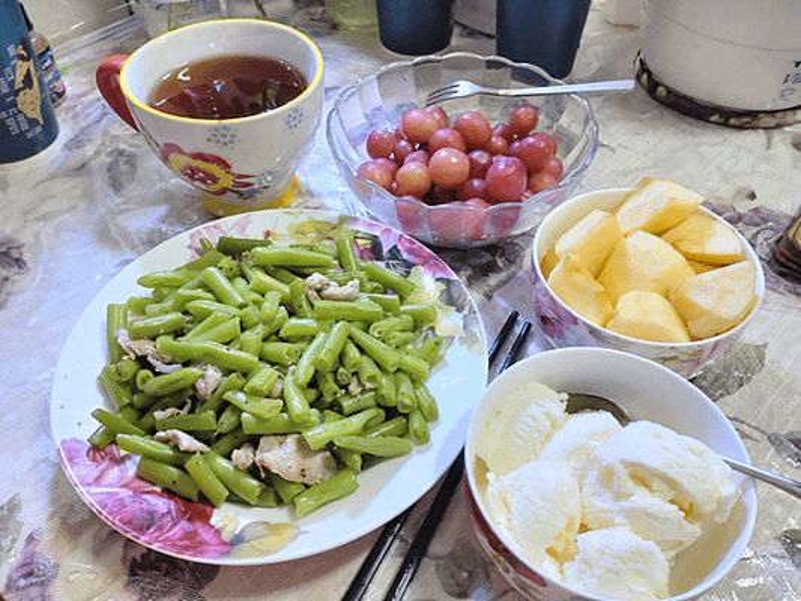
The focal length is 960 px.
Q1. Which is nearer in depth, the glass bowl at pixel (x=408, y=95) or the white bowl of apple slices at pixel (x=643, y=277)?
A1. The white bowl of apple slices.

Q2. What distance is the floral teacup from the camera at?
A2. 53.1 centimetres.

Q3. For this photo, is the silver fork or the white plate closer to the camera?
A3. The white plate.

Q4. Could you check if the peeled apple wedge at pixel (x=643, y=266) is closer to the camera than 120 centimetres? (yes/no)
A4. Yes.

Q5. What depth does the camera see the point at (x=713, y=332) at?
A5. 48.3 centimetres.

Q6. please estimate depth for the point at (x=242, y=320)
A6. 48.8 centimetres.

